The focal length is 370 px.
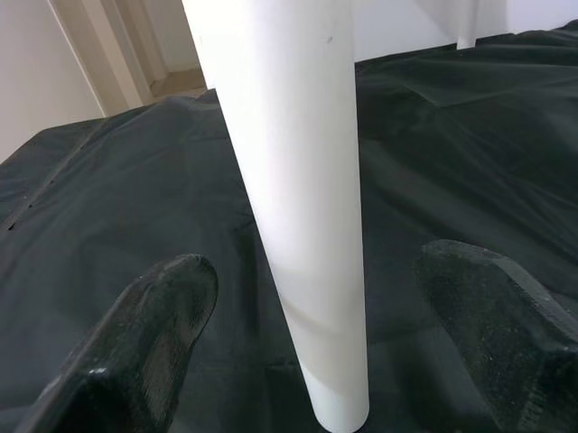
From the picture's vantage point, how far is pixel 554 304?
6.4 cm

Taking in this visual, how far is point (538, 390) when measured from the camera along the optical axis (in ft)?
0.20

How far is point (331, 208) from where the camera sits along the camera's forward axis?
0.09 metres

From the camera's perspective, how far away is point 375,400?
14.1cm

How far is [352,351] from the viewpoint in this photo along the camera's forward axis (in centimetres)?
11.5

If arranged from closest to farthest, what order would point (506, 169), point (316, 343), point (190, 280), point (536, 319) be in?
point (536, 319)
point (190, 280)
point (316, 343)
point (506, 169)

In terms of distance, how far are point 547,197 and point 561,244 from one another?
47 millimetres

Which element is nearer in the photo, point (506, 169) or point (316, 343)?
point (316, 343)

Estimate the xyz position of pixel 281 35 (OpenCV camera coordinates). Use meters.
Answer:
(-0.002, -0.033, 0.066)

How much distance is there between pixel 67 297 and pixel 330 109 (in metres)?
0.18

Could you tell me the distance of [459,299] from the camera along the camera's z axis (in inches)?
3.24

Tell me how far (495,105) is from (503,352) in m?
0.33

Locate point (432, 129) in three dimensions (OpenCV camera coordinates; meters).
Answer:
(0.120, -0.075, 0.307)

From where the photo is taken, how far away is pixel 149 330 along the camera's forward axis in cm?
6.7

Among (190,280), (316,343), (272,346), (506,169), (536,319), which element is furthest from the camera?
(506,169)

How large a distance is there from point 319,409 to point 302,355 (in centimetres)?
2.6

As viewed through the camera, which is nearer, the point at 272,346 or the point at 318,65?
the point at 318,65

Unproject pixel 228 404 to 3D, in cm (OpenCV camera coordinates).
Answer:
(-2.4, 7.2, 14.0)

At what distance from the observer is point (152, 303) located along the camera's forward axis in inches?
2.79

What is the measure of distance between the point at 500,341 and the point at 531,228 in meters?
0.16

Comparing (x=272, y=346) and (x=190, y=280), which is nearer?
(x=190, y=280)

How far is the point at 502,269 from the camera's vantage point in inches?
2.82

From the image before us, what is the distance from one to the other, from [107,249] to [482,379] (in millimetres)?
205
